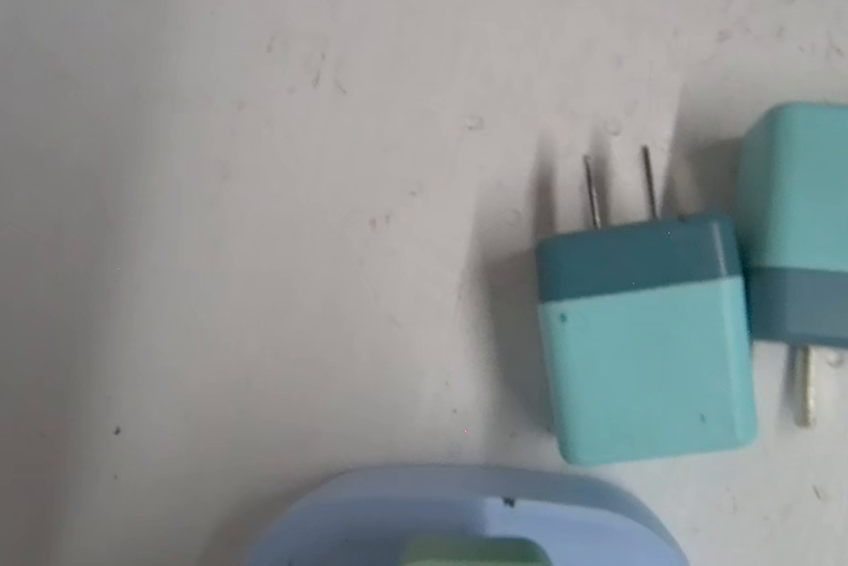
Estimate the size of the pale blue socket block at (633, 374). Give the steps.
Real size ≈ 3.9 cm
Edges: (551, 386), (750, 359)
Apparent size = √((750 - 551)² + (386 - 359)²) = 201 px
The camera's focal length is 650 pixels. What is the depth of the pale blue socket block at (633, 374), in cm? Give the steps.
Depth = focal length × real size / apparent size = 650 × 3.9 / 201 = 12.6 cm
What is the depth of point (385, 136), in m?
0.165
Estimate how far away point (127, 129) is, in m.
0.175
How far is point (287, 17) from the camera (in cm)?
17.0
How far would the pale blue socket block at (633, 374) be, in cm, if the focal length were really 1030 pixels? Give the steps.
Depth = focal length × real size / apparent size = 1030 × 3.9 / 201 = 20.0 cm
